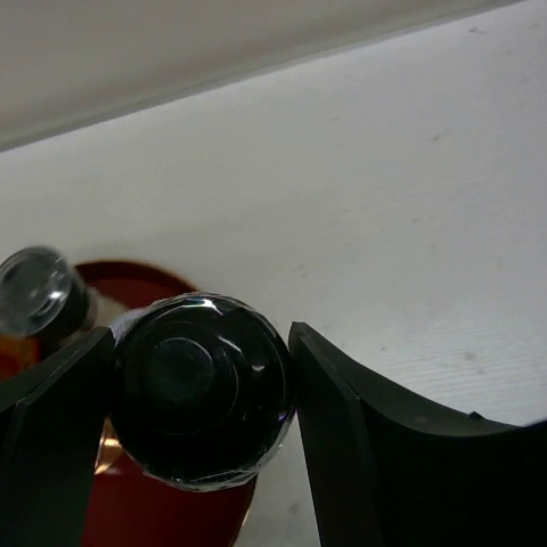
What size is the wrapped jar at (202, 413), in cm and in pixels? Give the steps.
Actual size ≈ 5.5 cm
Opposite edges: (202, 294), (202, 491)
Apparent size = 491 - 294 = 197 px
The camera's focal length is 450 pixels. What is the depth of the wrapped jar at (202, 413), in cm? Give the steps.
Distance = focal length * actual size / apparent size = 450 * 5.5 / 197 = 12.6 cm
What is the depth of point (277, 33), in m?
0.484
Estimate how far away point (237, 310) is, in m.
0.132
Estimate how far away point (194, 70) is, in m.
0.516
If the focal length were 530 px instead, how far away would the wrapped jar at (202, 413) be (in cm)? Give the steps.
Distance = focal length * actual size / apparent size = 530 * 5.5 / 197 = 14.8 cm
